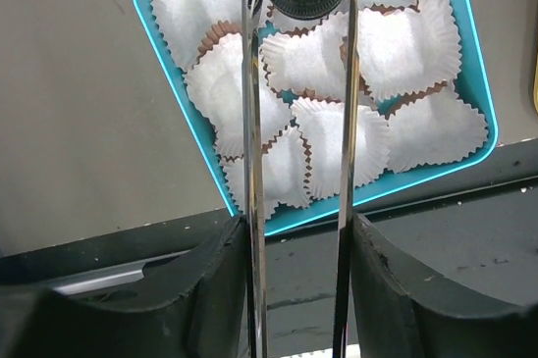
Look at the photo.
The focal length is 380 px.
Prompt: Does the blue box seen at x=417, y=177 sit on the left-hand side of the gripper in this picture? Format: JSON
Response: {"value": false}

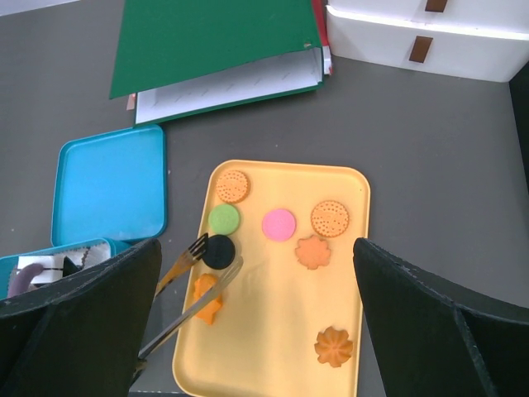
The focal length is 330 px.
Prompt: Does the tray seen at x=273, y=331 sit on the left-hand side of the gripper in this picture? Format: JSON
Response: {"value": false}

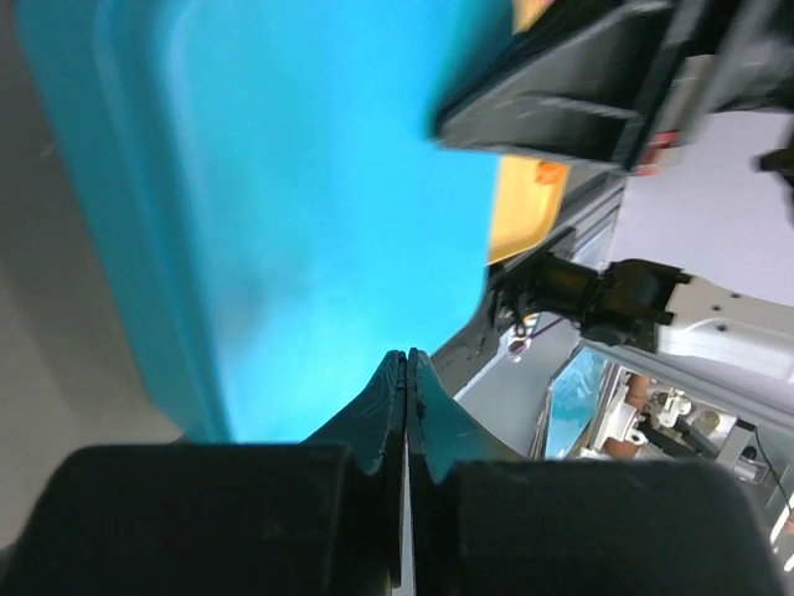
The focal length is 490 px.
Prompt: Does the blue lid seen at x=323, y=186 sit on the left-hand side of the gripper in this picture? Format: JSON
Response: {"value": true}

